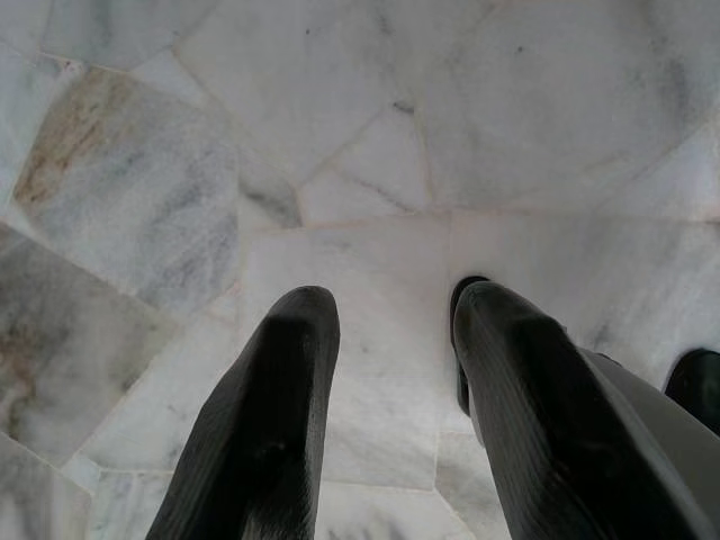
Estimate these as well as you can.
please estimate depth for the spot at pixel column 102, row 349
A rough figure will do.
About 76 centimeters
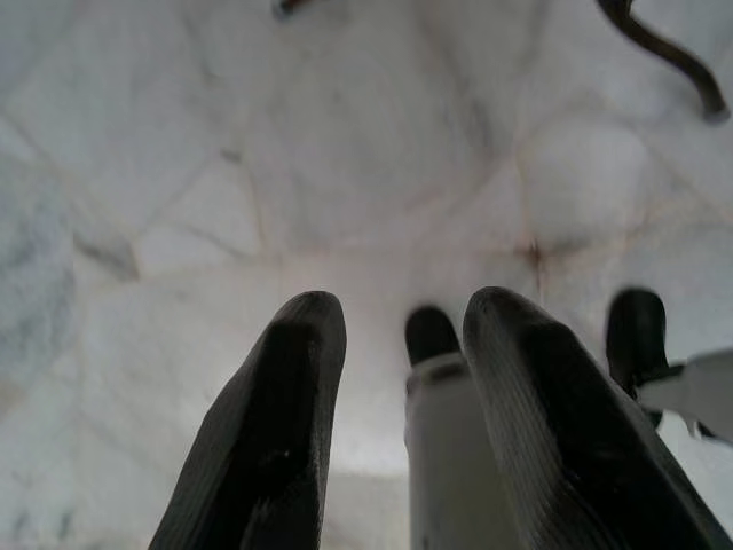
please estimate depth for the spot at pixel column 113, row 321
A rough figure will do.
About 71 centimeters
